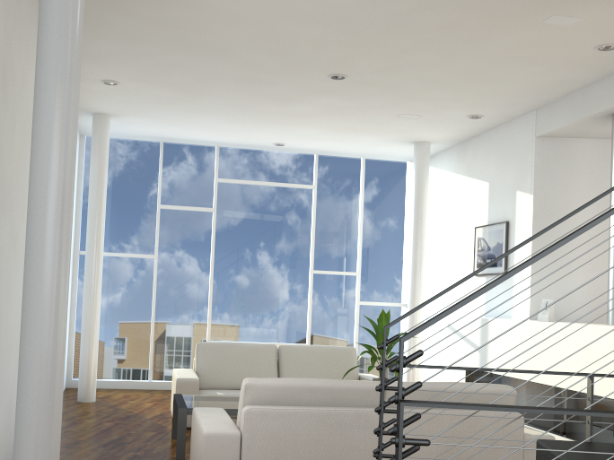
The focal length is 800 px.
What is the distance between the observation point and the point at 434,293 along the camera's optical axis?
766cm

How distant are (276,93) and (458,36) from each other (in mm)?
1716

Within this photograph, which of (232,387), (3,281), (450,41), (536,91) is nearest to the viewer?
(3,281)

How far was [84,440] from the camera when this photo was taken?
4.76 m

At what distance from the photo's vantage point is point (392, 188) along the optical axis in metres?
8.31

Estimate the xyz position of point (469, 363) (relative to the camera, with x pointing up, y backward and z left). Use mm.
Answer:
(-1020, -6049, -1240)

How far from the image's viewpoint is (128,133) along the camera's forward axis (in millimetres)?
7420

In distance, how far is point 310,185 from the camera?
808 cm

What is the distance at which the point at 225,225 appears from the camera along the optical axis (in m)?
7.88

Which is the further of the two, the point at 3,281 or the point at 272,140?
the point at 272,140

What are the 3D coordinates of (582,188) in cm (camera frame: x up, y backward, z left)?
(30, -592, -202)

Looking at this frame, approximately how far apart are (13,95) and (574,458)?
2658mm

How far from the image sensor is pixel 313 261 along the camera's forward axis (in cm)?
802

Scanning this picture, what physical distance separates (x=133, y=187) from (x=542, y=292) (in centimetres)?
398

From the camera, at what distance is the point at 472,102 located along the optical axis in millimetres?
5859

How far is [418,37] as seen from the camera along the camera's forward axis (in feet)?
14.8

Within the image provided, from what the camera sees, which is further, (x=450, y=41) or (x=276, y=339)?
(x=276, y=339)

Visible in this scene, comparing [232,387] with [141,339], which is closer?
[232,387]

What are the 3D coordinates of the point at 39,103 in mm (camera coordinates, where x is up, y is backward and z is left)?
(415, -2615, 877)

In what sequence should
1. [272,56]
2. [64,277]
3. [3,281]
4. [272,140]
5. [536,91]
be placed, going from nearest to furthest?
1. [64,277]
2. [3,281]
3. [272,56]
4. [536,91]
5. [272,140]

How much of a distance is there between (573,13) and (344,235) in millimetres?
4336

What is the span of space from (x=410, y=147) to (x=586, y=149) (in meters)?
1.96

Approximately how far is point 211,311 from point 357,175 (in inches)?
80.7
